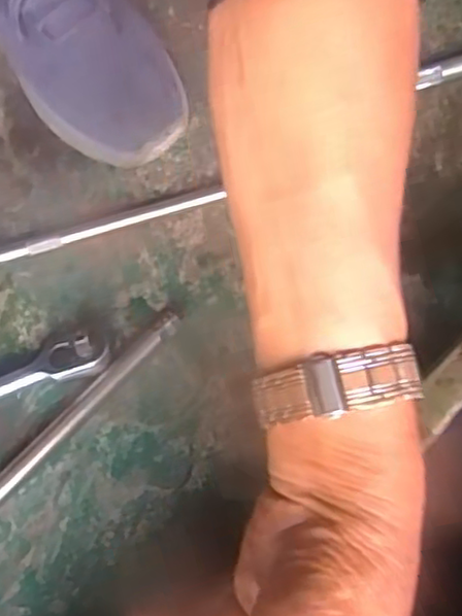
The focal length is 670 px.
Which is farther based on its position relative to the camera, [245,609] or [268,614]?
[245,609]

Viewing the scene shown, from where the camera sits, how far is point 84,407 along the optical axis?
0.420 metres

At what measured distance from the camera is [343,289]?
0.219m

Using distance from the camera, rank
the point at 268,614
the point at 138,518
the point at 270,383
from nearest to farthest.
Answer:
the point at 268,614 < the point at 270,383 < the point at 138,518

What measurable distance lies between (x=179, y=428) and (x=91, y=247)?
0.140 m

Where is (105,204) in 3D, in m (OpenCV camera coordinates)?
(-0.090, -0.074, 0.473)

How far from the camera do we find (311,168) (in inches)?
8.51

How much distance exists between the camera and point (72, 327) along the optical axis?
1.450 ft

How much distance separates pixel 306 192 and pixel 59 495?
0.924ft

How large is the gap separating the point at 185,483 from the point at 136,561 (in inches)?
2.16

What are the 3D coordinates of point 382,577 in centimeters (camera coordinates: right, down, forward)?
(4.5, 8.1, 21.0)

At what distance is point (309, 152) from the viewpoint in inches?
8.52

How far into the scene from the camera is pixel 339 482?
224mm

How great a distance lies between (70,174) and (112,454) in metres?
0.202

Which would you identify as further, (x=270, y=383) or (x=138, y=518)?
(x=138, y=518)

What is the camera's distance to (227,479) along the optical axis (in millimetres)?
422

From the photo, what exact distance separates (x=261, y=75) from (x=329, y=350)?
0.094 metres

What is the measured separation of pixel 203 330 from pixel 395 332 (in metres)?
0.233

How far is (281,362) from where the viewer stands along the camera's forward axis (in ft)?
0.783

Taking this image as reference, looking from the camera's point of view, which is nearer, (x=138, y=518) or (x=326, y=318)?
(x=326, y=318)

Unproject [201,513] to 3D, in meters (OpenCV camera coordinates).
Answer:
(-0.019, 0.126, 0.418)

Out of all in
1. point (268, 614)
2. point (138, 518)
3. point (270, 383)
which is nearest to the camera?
point (268, 614)

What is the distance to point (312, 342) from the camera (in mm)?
227
